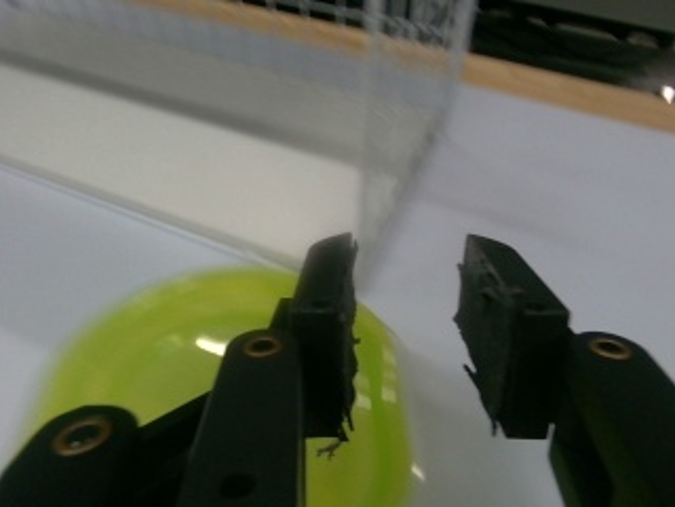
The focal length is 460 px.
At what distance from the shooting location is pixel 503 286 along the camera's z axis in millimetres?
79

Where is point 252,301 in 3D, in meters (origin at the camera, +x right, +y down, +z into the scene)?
(-0.041, 0.023, 0.226)

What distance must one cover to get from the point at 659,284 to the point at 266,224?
0.685ft

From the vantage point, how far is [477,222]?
25.9 cm

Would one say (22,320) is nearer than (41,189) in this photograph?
Yes

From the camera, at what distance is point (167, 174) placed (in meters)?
0.271

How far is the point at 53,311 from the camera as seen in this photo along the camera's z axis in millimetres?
227

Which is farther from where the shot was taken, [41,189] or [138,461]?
[41,189]

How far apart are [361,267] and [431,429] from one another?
8.6 centimetres

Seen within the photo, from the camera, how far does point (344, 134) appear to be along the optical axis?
11.62 inches

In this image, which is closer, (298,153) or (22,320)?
(22,320)

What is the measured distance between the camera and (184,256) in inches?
9.82

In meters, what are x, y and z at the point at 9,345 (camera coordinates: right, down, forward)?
(-0.149, 0.042, 0.215)

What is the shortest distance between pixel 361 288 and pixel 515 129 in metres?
0.177

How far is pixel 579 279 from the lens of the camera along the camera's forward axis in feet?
0.762

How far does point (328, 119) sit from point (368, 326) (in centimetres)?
15.5

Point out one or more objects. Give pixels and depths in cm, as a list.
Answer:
- lid (178, 370): 20.5 cm

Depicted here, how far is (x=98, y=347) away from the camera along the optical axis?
21.1cm
